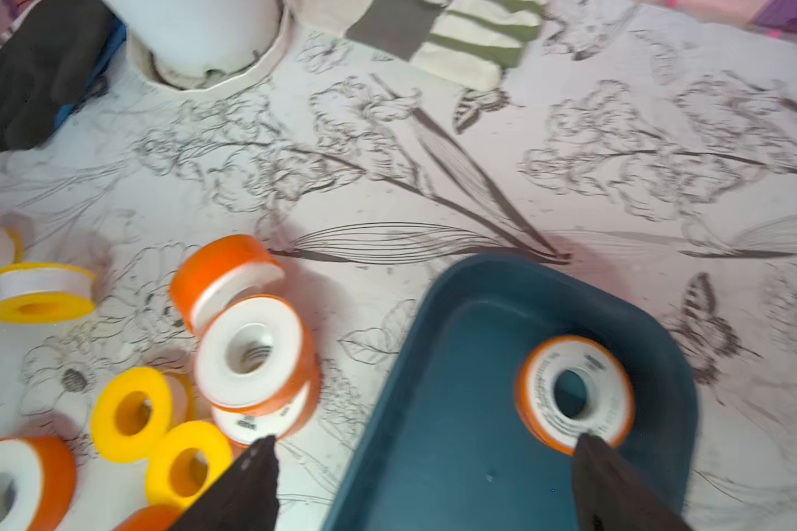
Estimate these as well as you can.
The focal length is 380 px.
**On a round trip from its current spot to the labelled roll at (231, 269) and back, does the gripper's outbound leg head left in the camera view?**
Yes

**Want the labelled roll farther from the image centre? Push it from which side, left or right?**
Right

